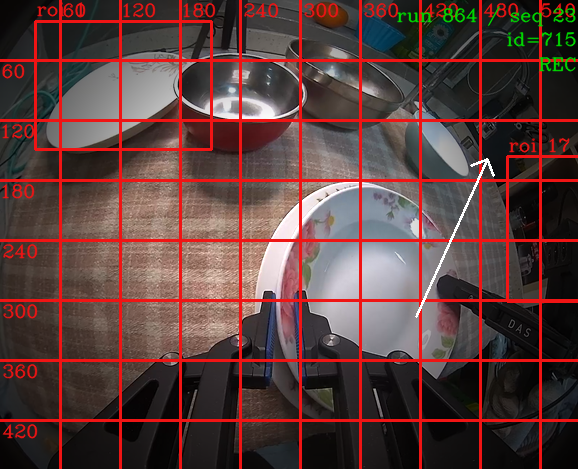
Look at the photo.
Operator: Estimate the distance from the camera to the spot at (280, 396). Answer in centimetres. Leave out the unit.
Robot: 13.8
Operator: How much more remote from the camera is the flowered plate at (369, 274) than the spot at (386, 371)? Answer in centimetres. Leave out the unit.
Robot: 11.0
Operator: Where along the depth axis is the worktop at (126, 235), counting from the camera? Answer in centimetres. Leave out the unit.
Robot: 14.0
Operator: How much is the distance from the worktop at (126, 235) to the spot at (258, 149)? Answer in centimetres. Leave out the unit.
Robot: 13.7
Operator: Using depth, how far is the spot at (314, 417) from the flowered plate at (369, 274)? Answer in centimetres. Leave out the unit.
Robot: 11.9
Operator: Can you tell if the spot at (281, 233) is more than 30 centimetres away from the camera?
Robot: Nope
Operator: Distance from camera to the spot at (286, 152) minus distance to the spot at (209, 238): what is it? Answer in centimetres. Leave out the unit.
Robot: 4.2
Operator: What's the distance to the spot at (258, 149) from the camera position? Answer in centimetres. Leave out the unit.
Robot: 19.3
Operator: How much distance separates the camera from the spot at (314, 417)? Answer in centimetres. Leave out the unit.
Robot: 10.7
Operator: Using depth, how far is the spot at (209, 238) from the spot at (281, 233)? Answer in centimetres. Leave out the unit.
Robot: 5.9
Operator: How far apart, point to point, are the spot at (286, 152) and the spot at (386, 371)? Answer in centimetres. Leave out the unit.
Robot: 19.4
